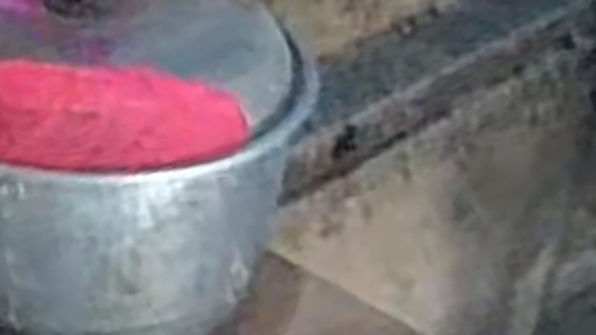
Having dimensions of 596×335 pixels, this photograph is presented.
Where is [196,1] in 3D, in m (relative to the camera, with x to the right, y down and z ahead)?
(-0.068, -0.112, 0.935)

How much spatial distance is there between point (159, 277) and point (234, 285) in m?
0.081

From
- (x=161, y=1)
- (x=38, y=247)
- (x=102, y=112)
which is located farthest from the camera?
(x=161, y=1)

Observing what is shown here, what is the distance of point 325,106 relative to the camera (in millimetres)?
1486

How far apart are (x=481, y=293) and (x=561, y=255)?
248mm

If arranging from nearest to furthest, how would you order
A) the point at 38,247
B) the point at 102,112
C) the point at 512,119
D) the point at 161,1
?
the point at 102,112 < the point at 38,247 < the point at 161,1 < the point at 512,119

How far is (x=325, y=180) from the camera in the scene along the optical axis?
152.2 cm

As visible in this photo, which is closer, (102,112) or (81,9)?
(102,112)

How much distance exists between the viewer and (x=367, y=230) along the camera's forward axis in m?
1.618

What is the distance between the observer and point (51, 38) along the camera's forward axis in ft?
2.846

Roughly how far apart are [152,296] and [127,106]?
17.6 cm

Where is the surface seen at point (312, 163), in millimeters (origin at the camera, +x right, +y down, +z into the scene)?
(15, -4, 1490)

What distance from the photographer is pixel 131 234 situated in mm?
850

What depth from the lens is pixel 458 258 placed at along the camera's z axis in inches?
71.55

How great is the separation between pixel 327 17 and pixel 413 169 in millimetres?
208

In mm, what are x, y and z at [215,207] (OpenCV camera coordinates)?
(-53, 26, 891)

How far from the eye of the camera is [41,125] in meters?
0.759

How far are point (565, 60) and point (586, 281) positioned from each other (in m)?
0.431

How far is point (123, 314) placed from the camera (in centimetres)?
88.6

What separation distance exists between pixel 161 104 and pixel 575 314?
1477mm

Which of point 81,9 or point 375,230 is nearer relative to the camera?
point 81,9

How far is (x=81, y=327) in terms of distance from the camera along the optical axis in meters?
0.879

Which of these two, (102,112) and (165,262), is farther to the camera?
(165,262)
